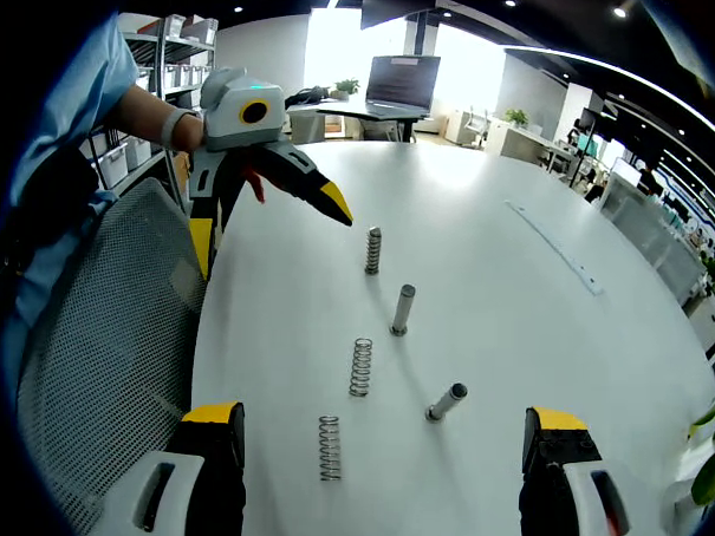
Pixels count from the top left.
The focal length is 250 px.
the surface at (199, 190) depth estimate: 17.9 centimetres
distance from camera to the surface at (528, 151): 254.2 centimetres
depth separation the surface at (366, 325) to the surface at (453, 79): 267.6 centimetres
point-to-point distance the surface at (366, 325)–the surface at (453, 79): 432.0 centimetres
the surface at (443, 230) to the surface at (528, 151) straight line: 342.7 centimetres
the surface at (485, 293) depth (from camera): 27.6 centimetres
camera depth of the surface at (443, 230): 37.1 centimetres
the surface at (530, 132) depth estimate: 259.0 centimetres
